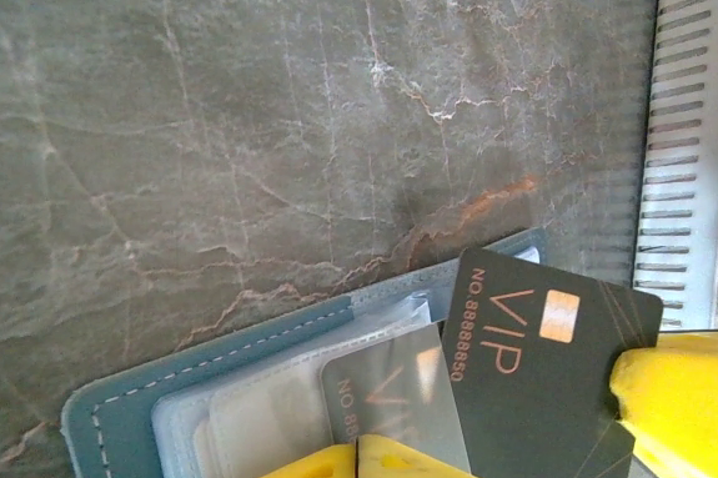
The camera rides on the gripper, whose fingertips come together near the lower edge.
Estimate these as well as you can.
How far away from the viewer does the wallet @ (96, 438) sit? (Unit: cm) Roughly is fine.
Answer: 7 cm
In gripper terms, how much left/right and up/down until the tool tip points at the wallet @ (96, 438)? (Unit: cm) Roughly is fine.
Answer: 4 cm to the left, 2 cm up
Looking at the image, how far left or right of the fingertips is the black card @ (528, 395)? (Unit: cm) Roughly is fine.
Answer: 4 cm to the right
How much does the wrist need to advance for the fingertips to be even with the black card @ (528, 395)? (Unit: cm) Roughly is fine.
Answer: 2 cm
